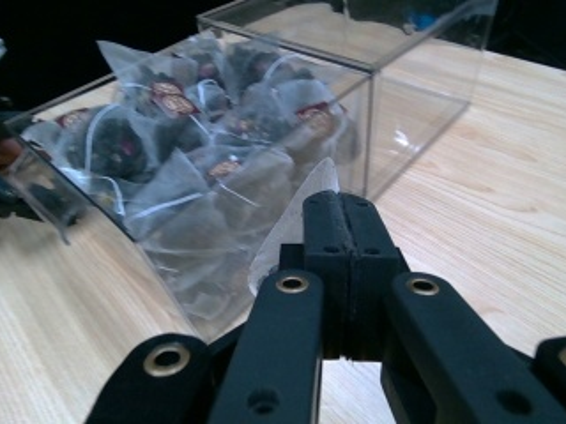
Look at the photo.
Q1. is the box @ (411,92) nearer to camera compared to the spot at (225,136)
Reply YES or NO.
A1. NO.

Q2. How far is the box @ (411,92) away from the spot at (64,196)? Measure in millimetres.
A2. 254

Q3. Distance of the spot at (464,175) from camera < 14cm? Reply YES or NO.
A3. NO.

